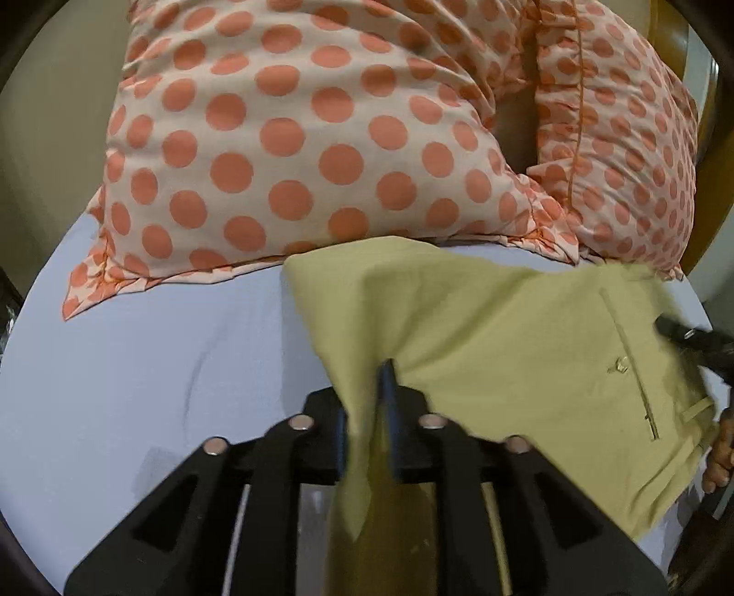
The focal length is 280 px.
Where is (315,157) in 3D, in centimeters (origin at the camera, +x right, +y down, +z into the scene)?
(-3.3, -9.4, 16.7)

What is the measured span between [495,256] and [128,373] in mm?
309

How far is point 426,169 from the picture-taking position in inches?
7.42

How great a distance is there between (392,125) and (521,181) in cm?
18.9

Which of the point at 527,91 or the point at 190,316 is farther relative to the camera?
the point at 527,91

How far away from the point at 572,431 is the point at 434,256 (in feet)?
0.45

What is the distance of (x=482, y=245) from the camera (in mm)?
242

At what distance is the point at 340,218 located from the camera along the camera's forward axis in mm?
190

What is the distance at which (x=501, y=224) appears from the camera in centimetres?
23.2

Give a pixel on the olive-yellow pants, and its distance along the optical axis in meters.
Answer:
[528, 357], 0.145 meters

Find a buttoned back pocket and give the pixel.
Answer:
(623, 367)

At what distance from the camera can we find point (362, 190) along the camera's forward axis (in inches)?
7.24

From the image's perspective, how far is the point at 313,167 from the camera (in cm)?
17.0

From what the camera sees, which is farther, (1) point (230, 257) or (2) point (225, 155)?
(1) point (230, 257)

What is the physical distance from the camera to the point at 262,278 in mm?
197

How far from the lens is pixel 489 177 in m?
0.21

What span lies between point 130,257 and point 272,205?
133 mm

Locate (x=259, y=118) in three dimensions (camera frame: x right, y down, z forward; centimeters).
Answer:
(-7.0, -11.9, 14.8)

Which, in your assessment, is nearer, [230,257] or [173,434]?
[173,434]
